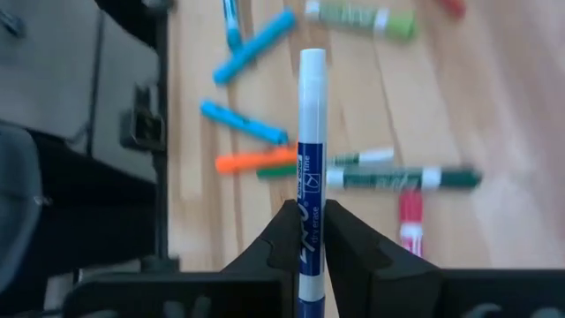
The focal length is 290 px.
Input: How far does the spot at (108, 92) sit from the spot at (305, 32)?
[A] 664 mm
[B] 2177 mm
[C] 1202 mm
Output: B
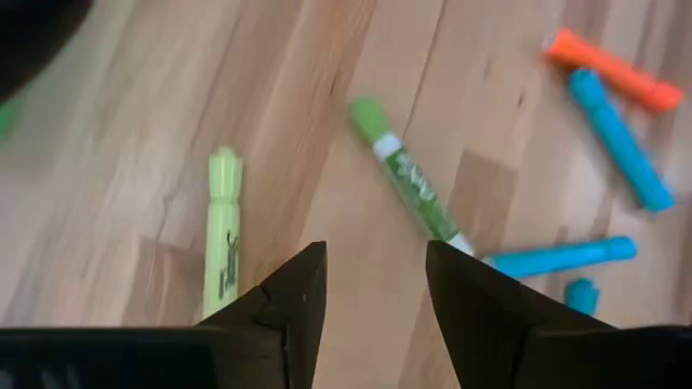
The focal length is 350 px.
Input: How far does the spot at (603, 43) sit from the spot at (580, 197)?
[A] 32 mm
[B] 124 mm
[C] 63 mm
Output: B
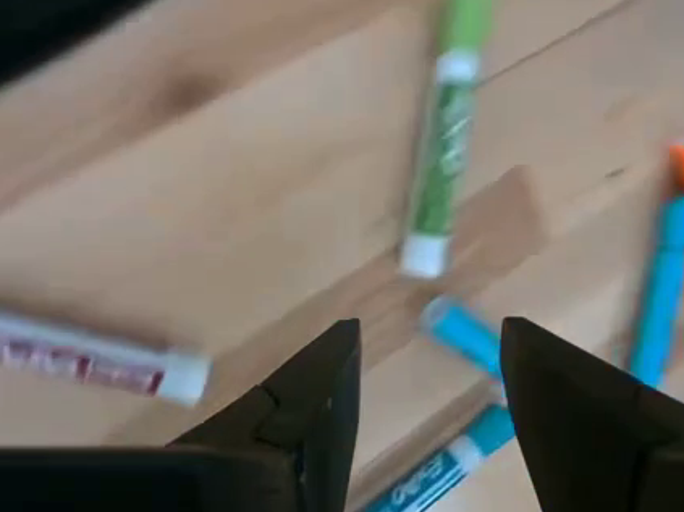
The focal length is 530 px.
Input: How far does the spot at (396, 469) sit from the spot at (647, 373)?
[A] 153 mm
[B] 81 mm
Output: A
